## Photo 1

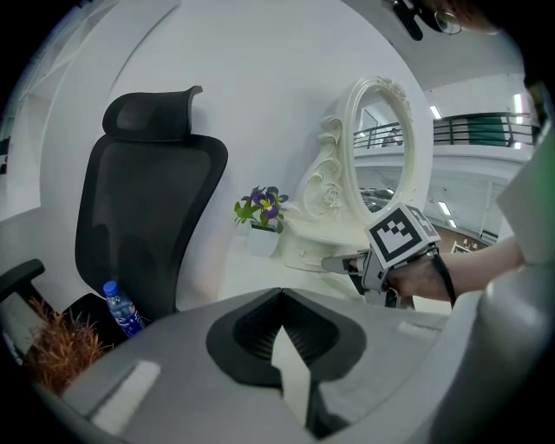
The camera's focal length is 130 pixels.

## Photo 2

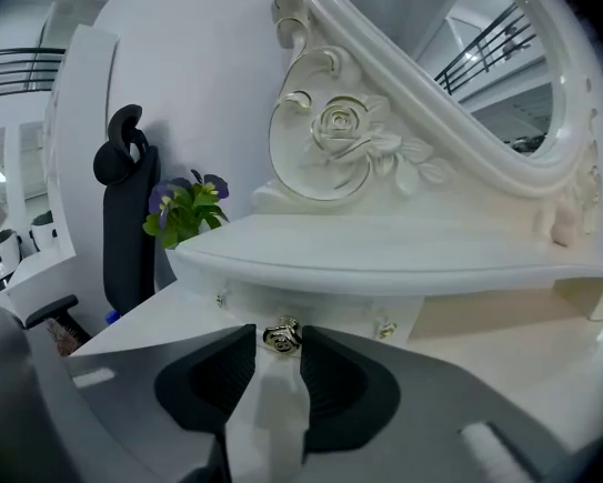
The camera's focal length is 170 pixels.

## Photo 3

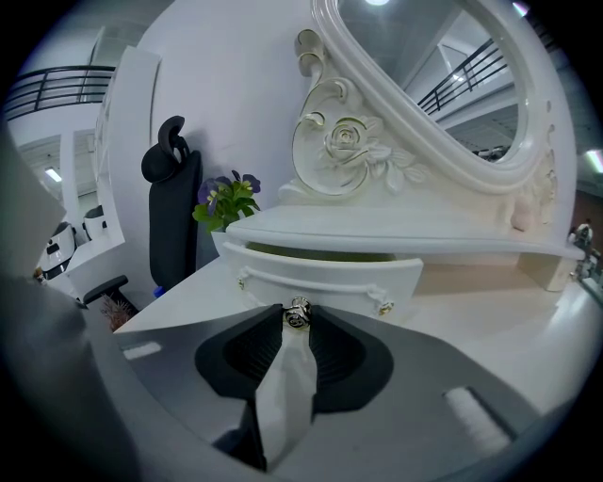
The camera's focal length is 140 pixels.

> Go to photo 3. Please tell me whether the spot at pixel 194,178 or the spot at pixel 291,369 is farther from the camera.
The spot at pixel 194,178.
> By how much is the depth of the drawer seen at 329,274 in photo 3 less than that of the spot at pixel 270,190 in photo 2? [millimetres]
100 mm.
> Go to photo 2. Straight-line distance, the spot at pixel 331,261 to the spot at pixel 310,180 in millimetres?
133 mm.
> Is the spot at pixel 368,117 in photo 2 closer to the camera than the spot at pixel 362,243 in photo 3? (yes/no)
No.
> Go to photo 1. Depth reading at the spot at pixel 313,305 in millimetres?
75 mm.
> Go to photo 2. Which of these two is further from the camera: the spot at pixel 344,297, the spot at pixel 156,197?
The spot at pixel 156,197.
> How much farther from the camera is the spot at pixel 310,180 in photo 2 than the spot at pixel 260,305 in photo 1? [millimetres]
113 mm.
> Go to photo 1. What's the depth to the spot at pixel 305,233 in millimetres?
254 mm.
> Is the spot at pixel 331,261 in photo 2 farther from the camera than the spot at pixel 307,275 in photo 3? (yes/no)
No.
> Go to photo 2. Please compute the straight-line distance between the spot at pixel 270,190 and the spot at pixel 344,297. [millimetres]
155 mm.
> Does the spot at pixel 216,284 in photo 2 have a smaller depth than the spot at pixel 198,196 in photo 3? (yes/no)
Yes.
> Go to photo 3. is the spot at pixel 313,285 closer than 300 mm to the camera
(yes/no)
Yes.
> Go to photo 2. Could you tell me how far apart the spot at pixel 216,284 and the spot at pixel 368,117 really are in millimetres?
214 mm.
